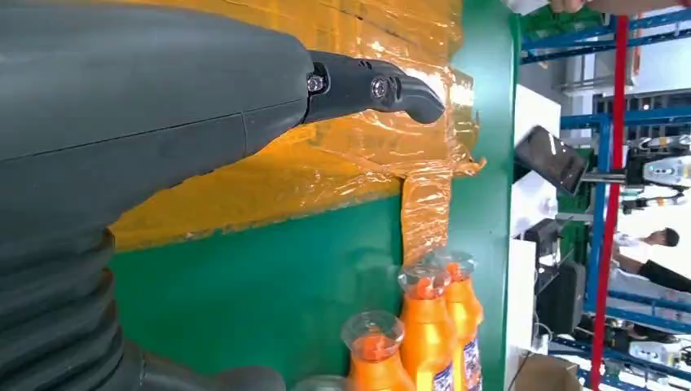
What's the range from the camera to pixel (585, 24) (m)? Answer in JSON.

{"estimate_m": 2.06}

Find the distance between pixel (635, 178) and the camera. (Unit: m) Answer in JSON.

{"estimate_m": 3.08}

What distance is there between pixel (432, 129) and pixel (585, 24) (m)? Answer in JSON.

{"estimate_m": 2.26}

